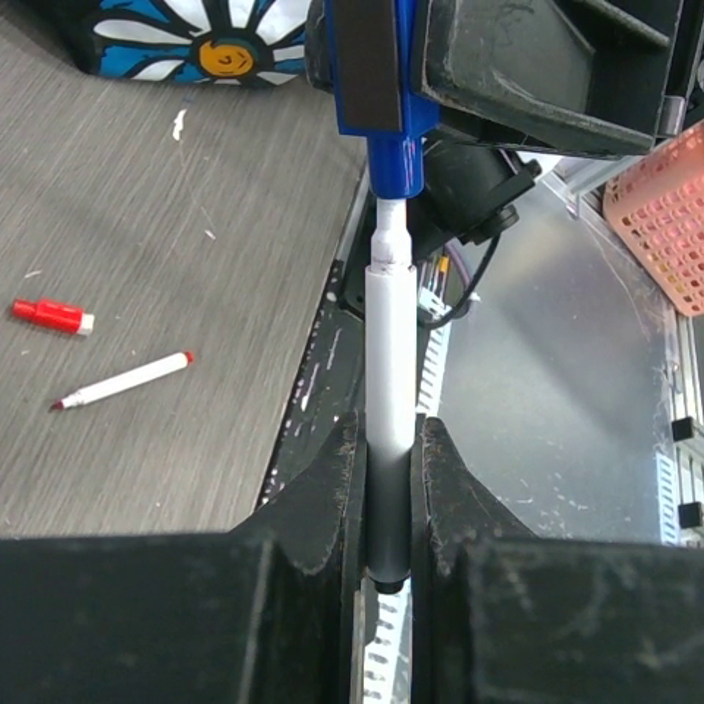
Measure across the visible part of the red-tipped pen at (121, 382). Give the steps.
Real span ≈ 8.5 cm
Opposite edges: (52, 408), (192, 356)
Span in the image = √((192 - 52)² + (408 - 356)²) = 149 px
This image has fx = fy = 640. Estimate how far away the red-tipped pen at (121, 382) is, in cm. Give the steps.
Distance from the camera = focal length · real span / span in the image = 640 · 8.5 / 149 = 36.5 cm
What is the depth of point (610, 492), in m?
0.659
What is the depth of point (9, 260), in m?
0.355
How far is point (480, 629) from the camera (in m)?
0.032
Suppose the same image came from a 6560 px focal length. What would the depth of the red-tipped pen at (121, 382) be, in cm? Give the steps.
Distance from the camera = focal length · real span / span in the image = 6560 · 8.5 / 149 = 374.2 cm
